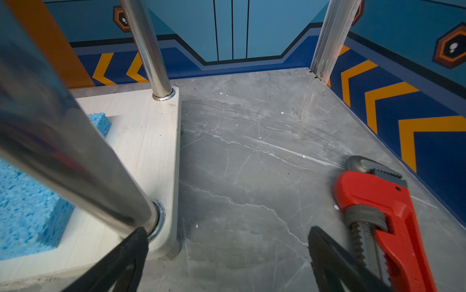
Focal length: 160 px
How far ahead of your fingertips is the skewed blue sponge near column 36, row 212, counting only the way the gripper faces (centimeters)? 1.6 cm.
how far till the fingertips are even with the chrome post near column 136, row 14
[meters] That'd be 0.128 m.
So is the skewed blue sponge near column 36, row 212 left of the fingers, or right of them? Hmm, left.
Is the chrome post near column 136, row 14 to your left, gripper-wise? yes
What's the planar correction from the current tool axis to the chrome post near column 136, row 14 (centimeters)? You'd move 8.9 cm to the left and 12.0 cm up.
